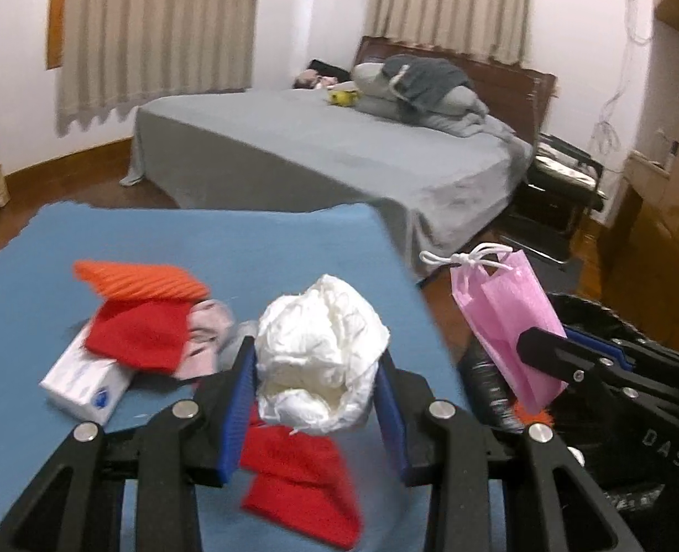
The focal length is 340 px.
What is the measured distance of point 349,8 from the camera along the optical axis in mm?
2581

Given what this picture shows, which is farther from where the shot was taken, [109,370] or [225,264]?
[225,264]

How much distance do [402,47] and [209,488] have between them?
319.1 cm

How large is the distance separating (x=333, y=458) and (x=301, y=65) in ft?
11.526

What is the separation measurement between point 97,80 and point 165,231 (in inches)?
82.91

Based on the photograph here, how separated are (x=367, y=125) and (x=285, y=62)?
1954mm

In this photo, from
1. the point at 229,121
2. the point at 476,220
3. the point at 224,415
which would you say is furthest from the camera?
the point at 476,220

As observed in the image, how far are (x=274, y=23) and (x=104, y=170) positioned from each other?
193.8cm

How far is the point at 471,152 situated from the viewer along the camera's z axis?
1.345 metres

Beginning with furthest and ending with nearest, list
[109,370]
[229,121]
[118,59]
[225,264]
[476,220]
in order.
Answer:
[118,59], [476,220], [229,121], [225,264], [109,370]

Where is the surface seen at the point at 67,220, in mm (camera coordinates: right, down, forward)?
(-430, -86, 407)

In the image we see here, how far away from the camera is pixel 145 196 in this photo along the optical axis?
5.308 ft

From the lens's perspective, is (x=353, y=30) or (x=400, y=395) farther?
(x=353, y=30)

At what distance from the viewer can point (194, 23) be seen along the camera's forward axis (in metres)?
1.810

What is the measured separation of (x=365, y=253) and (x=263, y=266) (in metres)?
0.136

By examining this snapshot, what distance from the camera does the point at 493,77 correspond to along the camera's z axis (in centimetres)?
210.7

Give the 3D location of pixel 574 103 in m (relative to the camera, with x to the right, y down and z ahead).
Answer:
(1.787, -1.252, 1.838)

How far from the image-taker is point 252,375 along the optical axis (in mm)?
100

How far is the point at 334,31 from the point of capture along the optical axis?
2786mm

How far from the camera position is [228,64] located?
2.246 m

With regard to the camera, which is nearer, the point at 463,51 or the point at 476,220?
the point at 476,220

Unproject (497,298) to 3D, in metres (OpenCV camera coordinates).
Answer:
(0.078, 0.011, 0.155)

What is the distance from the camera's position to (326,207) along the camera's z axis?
3.025 ft
